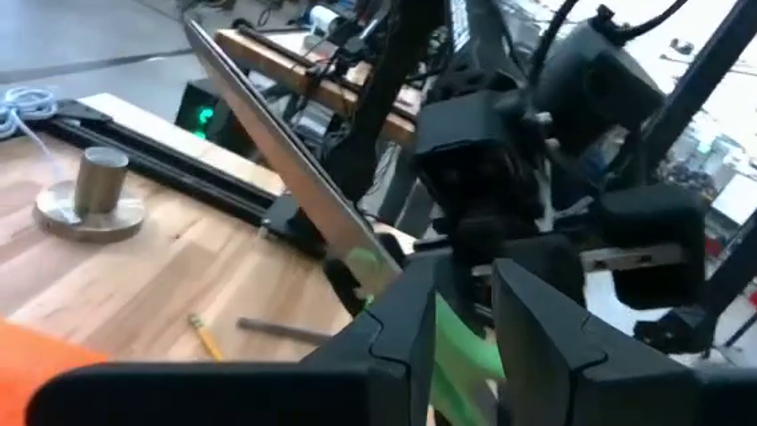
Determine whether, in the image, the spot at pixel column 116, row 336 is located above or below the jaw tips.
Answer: below
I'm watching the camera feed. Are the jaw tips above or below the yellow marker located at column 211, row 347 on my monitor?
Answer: above
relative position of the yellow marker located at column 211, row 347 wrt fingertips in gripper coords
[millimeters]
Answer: 220 mm left / 213 mm down / 242 mm forward
